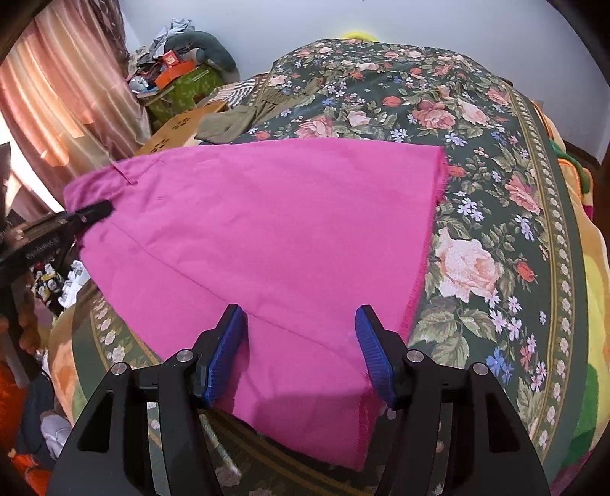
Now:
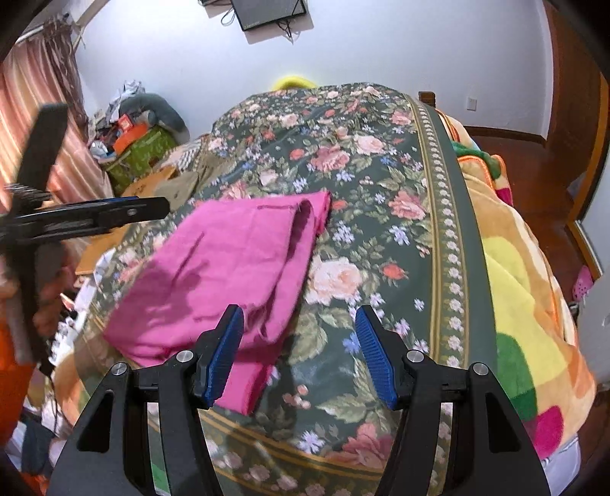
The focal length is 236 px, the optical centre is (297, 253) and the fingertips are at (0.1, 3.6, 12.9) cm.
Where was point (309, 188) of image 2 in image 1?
[414, 142]
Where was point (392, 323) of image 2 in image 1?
[525, 338]
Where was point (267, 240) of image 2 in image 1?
[382, 191]
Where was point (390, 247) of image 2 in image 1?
[519, 239]
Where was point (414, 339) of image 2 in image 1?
[538, 360]
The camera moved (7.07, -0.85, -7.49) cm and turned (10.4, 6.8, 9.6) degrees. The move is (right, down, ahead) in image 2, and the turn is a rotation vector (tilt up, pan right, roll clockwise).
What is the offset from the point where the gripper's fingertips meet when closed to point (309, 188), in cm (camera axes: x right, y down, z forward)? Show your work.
Same point in image 1: (414, 142)
Lens distortion: too large to triangulate
Estimated depth ≈ 34.5 cm
Right of the camera ≈ 1.8 cm
Down from the camera ≈ -9.7 cm
From the fingertips = (right, down, depth) − fingertips = (1.8, -9.7, 34.5) − (0.1, 3.6, 12.9) = (1.7, -13.3, 21.6) cm
Is that point where the fingertips would close? no
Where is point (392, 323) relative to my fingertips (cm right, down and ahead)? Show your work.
Same point in image 1: (525, 338)
Lens distortion: too large to triangulate
Estimated depth ≈ 17.4 cm
Right of the camera ≈ 7.7 cm
Down from the camera ≈ 5.7 cm
From the fingertips = (right, down, depth) − fingertips = (7.7, 5.7, 17.4) − (0.1, 3.6, 12.9) = (7.6, 2.1, 4.5) cm
Is that point where the fingertips would close? no
